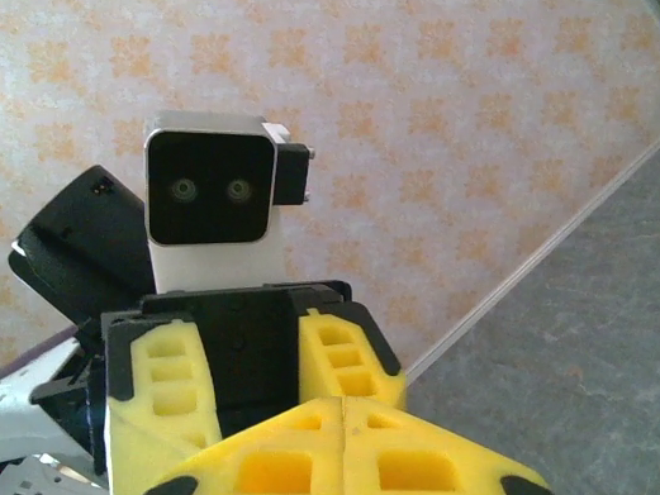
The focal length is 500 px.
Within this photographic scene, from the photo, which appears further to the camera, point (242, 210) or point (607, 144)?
point (607, 144)

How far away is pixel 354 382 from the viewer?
13.9 centimetres

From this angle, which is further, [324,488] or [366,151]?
[366,151]

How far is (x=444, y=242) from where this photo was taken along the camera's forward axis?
71.3 cm

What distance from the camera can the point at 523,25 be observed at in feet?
2.06

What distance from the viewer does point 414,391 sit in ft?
2.10

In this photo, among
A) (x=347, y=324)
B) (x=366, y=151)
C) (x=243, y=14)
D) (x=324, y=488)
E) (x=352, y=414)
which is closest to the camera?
(x=324, y=488)

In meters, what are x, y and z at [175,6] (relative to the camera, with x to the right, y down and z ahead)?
(-0.185, -0.288, 0.588)

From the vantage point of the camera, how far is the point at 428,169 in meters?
0.68

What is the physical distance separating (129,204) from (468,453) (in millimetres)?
226

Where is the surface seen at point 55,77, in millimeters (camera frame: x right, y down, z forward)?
(-333, -206, 602)

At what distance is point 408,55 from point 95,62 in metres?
0.39

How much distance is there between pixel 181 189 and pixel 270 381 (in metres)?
0.07

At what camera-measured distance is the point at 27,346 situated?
0.71 meters

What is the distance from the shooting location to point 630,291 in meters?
0.48

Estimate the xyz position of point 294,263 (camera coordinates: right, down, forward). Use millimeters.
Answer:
(-50, 23, 704)

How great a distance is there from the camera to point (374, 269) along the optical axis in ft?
2.35

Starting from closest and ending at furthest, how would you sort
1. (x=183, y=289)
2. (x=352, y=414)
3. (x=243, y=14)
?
(x=352, y=414), (x=183, y=289), (x=243, y=14)

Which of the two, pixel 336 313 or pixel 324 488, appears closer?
pixel 324 488

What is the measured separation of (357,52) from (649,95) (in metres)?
0.42

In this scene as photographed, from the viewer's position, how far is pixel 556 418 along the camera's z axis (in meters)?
0.45

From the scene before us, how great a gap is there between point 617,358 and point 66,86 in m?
0.68

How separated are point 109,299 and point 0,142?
49.7 cm
